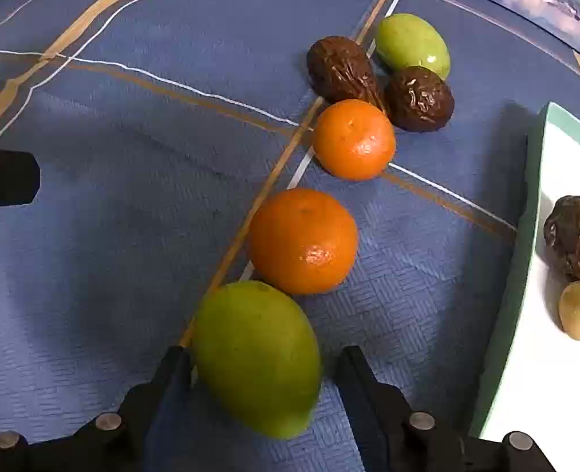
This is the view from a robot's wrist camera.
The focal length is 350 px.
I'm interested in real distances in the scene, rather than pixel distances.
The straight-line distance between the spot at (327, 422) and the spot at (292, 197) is 7.9 cm.
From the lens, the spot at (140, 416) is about 7.0 cm away.
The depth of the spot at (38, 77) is 19.1 cm.
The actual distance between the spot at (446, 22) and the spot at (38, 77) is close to 31.2 cm.
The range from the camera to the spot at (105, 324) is 12.1 cm.
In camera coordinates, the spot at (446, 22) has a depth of 21.9 cm.
